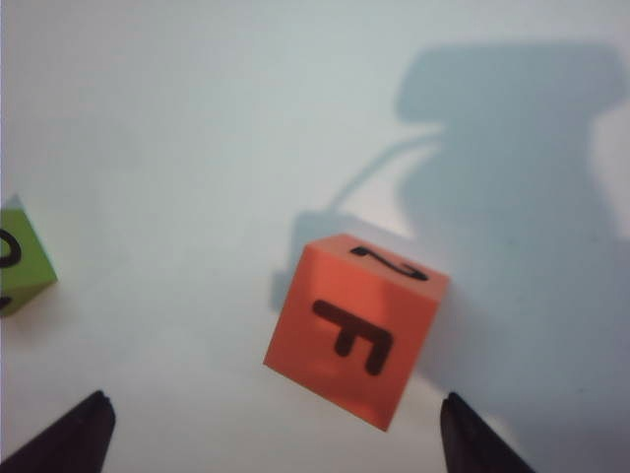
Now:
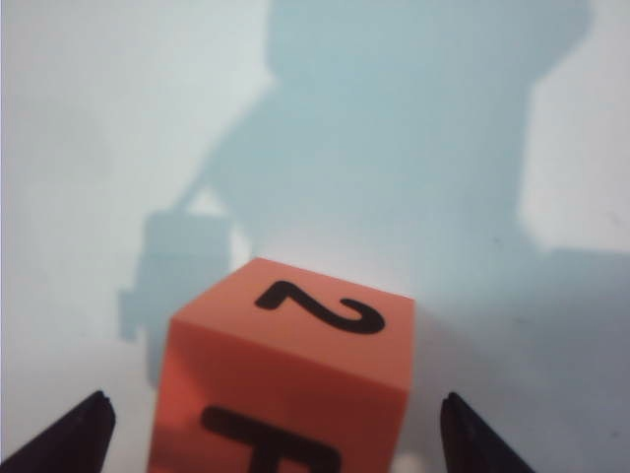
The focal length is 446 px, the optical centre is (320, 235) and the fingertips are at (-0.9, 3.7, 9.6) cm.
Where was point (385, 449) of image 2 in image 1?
[420, 335]
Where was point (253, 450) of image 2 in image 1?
[341, 330]
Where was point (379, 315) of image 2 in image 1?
[425, 275]
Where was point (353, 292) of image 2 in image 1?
[409, 263]
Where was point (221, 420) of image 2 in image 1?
[325, 309]
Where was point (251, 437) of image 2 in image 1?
[341, 321]
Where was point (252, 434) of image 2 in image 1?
[342, 319]
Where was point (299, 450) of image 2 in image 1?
[369, 333]
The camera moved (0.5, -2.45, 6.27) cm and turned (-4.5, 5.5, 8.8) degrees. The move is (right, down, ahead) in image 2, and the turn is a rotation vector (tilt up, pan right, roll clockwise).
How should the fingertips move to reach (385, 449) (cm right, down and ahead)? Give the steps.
In image 1: (420, 335)
Lens distortion: small
With the camera's turn undone = (420, 335) rotated by (4.5, -5.5, -8.8) degrees = (386, 285)
Parallax in y = 285 - 449 = -164 px
Pixels from centre = 285 - 235 = 50 px
Depth = (focal length * move down - pixels from centre * move ahead) / parallax = (446 * (-2.45) - 50 * 6.27) / (-164) = (-1092.7 - 313.5) / (-164) = -1406.2 / (-164) = 8.6 cm
Right of the camera = (x - centre x) * depth / focal length = (385 - 320) * 8.6 / 446 = 1.3 cm
Down from the camera = (y - centre y) * depth / focal length = (449 - 235) * 8.6 / 446 = 4.1 cm
From the fingertips = (right, down, depth) - fingertips = (1.3, 4.1, 8.6) - (-0.9, 3.7, 9.6) = (2.2, 0.4, -1.0) cm
Between the fingers? maybe
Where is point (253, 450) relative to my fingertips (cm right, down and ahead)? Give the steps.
In image 1: (341, 330)
Lens distortion: small
With the camera's turn undone = (341, 330) rotated by (4.5, -5.5, -8.8) degrees = (310, 293)
Parallax in y = 293 - 450 = -157 px
Pixels from centre = 293 - 235 = 58 px
Depth = (focal length * move down - pixels from centre * move ahead) / parallax = (446 * (-2.45) - 58 * 6.27) / (-157) = (-1092.7 - 363.66) / (-157) = -1456.36 / (-157) = 9.3 cm
Right of the camera = (x - centre x) * depth / focal length = (253 - 320) * 9.3 / 446 = -1.4 cm
Down from the camera = (y - centre y) * depth / focal length = (450 - 235) * 9.3 / 446 = 4.5 cm
From the fingertips = (right, down, depth) - fingertips = (-1.4, 4.5, 9.3) - (-0.9, 3.7, 9.6) = (-0.5, 0.8, -0.3) cm
Between the fingers? yes
